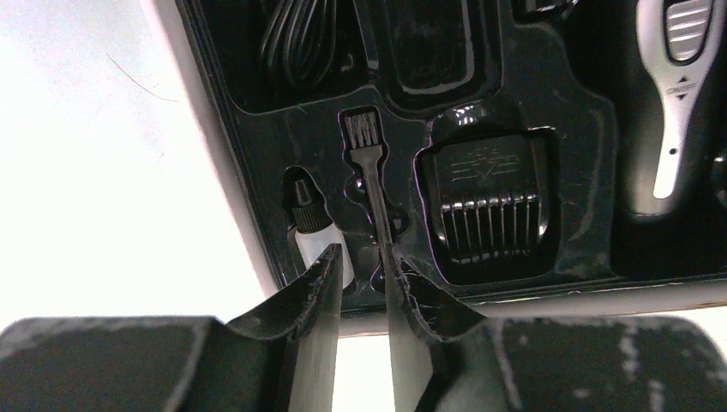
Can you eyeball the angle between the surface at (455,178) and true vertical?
85°.
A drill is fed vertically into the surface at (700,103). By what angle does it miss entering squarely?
12°.
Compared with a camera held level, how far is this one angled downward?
67°.
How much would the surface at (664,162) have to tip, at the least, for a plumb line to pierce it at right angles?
15°.
